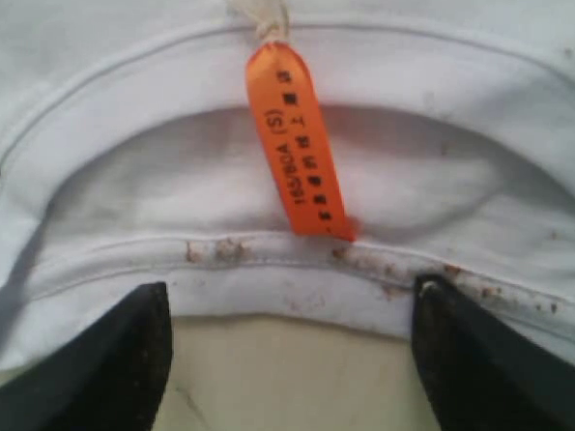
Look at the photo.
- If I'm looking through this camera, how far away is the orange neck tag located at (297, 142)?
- around 102 mm
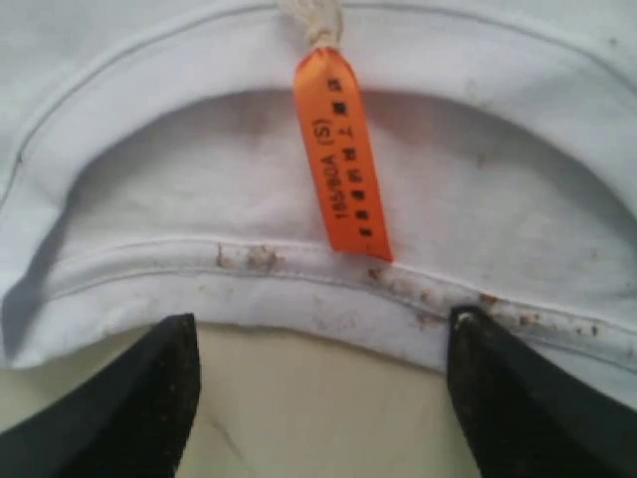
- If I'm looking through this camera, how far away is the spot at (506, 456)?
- around 90 mm
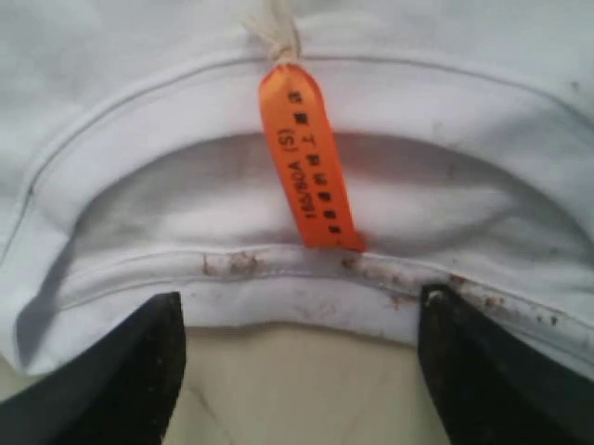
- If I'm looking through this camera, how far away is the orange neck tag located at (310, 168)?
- around 106 mm
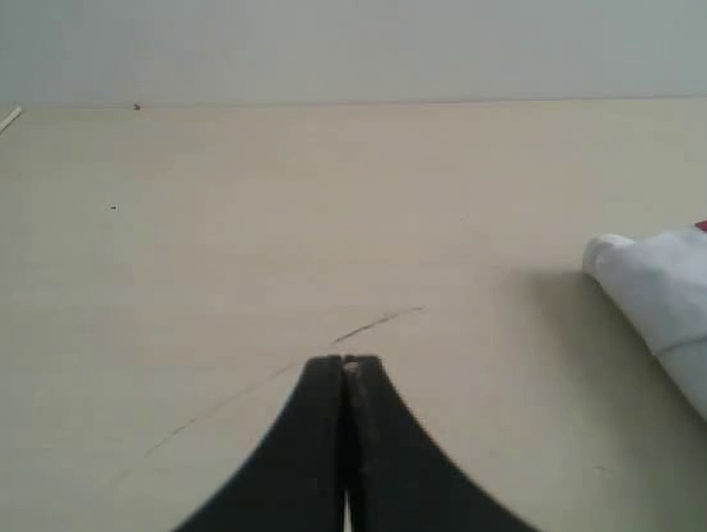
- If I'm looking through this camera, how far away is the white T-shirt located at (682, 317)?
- around 317 mm
